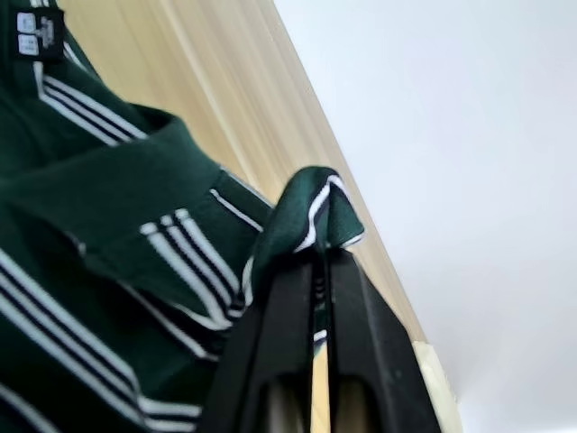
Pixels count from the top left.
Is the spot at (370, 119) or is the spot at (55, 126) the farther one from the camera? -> spot at (370, 119)
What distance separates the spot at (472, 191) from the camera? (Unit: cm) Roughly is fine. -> 50
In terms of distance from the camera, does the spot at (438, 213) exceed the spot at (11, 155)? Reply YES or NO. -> YES
